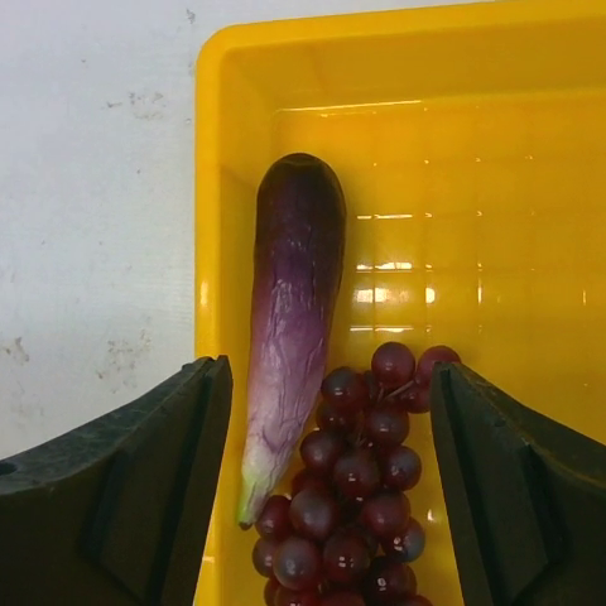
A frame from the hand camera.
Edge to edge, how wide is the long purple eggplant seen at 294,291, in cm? The long purple eggplant seen at 294,291: about 3 centimeters.
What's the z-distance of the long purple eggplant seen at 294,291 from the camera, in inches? Somewhere near 9 inches.
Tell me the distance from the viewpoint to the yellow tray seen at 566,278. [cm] Somewhere near 27 centimeters.
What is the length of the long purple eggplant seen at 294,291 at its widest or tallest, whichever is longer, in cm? Roughly 14 centimeters at its longest.
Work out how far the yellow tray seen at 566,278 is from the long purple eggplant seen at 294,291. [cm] I'd say 13 centimeters.
